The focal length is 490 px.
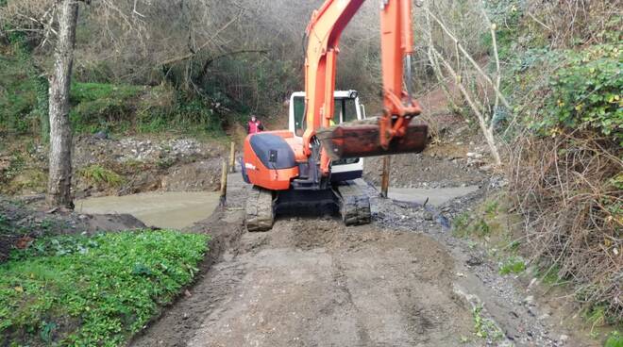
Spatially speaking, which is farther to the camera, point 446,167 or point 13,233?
point 446,167

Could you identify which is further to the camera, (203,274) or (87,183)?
(87,183)

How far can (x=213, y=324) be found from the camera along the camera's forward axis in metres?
4.95

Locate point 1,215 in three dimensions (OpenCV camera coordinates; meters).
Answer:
(-4.04, 0.55, 6.40)

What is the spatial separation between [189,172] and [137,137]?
3835 millimetres

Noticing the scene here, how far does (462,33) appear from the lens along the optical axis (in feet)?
45.7

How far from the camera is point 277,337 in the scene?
15.0ft

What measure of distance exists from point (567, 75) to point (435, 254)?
2779 millimetres

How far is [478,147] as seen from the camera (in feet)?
55.0

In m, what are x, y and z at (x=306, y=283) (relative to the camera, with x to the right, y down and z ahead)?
(-0.06, 1.30, 5.82)

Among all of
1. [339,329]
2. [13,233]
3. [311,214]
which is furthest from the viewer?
[311,214]

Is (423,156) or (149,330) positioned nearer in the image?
(149,330)

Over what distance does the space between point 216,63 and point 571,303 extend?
62.5 feet

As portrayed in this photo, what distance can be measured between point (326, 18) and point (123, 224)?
4867 millimetres

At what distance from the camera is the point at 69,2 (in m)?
8.09

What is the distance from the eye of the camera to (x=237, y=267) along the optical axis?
6660 mm

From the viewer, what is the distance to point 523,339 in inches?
189

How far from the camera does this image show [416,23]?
45.6ft

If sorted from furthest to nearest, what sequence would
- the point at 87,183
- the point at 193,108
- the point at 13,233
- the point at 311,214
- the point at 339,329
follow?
the point at 193,108 > the point at 87,183 > the point at 311,214 > the point at 13,233 > the point at 339,329

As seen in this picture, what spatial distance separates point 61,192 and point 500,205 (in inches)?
284

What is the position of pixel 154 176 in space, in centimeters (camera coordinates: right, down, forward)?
(-530, 11, 1656)

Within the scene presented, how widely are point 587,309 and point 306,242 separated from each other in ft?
12.8

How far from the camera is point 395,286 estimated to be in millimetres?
5703
